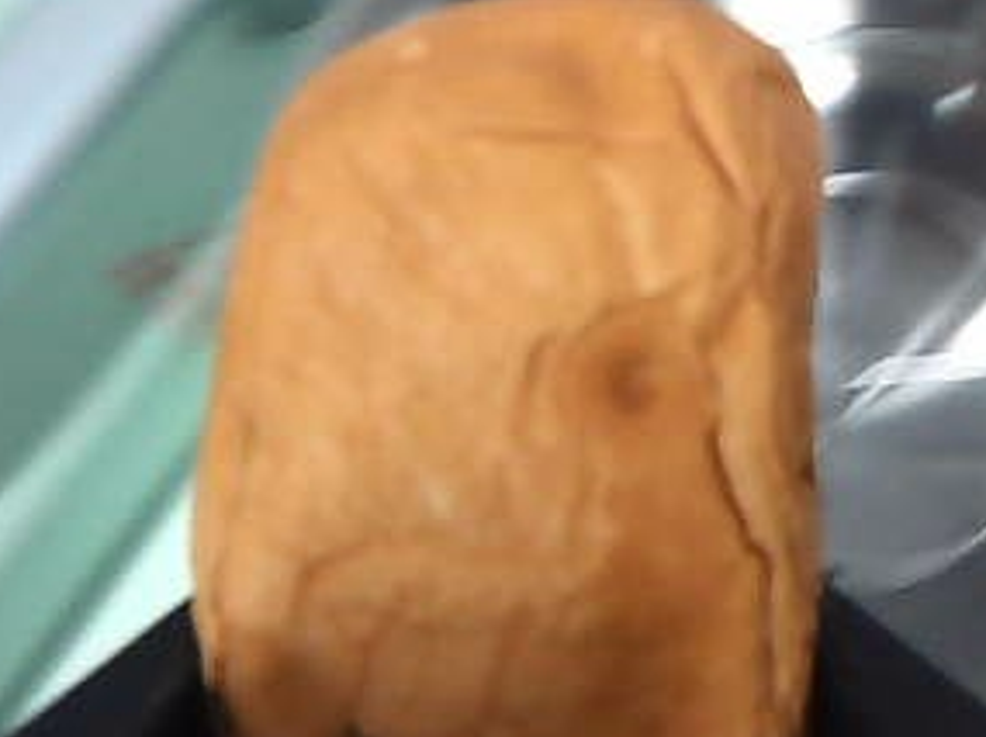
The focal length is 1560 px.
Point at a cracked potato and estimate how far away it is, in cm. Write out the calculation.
Position in the image: (510, 551)
Opposite edges: (191, 542), (818, 548)
Size in pixels = √((818 − 191)² + (548 − 542)²) = 627 px
True size ≈ 4.2 cm
Depth = focal length × true size / size in pixels = 1560 × 4.2 / 627 = 10.4 cm
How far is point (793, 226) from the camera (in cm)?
10.6
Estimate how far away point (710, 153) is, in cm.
10.4
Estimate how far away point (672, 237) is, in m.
0.101
